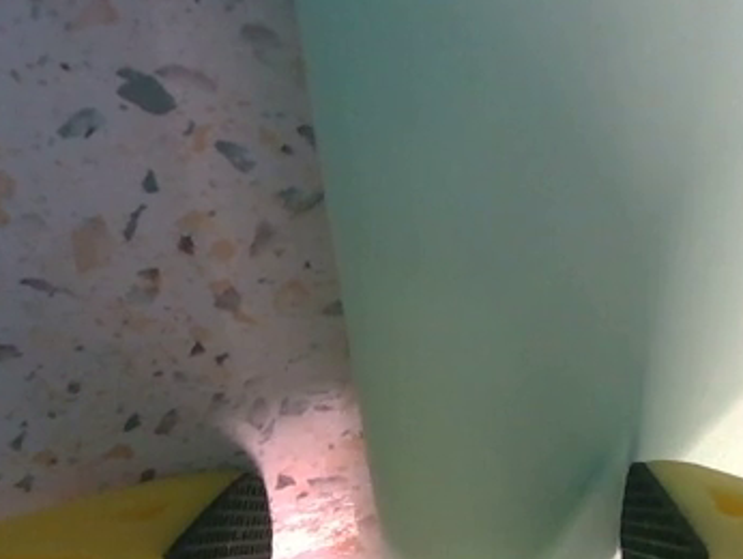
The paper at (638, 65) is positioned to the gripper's right.
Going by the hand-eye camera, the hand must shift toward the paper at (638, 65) up.
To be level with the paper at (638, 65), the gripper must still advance 1.2 centimeters.
